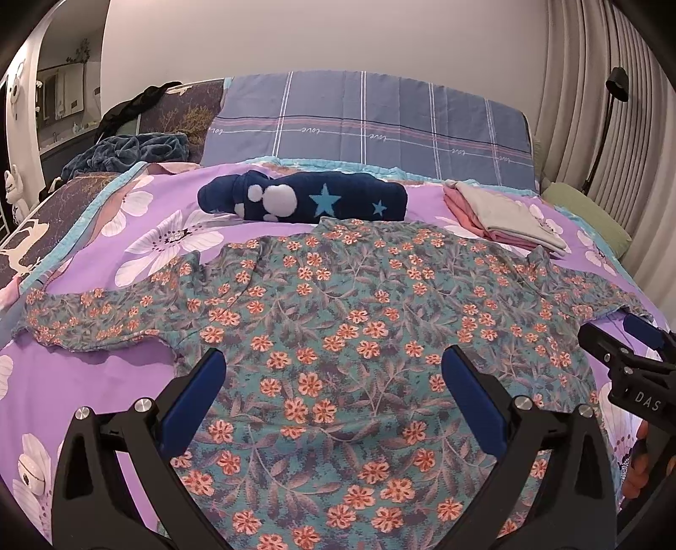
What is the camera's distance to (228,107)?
821 millimetres

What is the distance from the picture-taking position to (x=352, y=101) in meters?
0.87

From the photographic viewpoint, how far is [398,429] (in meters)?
0.16

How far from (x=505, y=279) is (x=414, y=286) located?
0.15m

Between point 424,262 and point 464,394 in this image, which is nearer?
point 464,394

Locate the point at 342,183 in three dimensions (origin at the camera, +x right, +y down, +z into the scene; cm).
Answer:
(0.9, -16.2, 44.0)

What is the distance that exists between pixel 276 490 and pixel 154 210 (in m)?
0.59

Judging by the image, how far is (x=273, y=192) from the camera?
16.70 inches

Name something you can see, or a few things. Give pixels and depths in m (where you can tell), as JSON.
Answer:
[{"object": "dark blanket", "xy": [127, 148]}, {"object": "green pillow", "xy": [587, 216]}, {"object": "blue plaid pillow", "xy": [368, 123], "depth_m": 0.874}, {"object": "purple bedspread", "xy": [140, 237], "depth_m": 0.383}]

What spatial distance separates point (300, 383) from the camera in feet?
0.64

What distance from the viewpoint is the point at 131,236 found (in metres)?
0.39

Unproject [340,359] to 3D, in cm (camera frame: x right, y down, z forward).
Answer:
(0.3, 7.2, 21.7)

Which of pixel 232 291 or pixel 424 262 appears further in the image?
pixel 424 262

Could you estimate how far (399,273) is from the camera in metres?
0.31

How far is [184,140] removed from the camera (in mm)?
840

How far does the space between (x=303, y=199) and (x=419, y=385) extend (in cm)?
34.9

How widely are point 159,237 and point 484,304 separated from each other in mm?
534
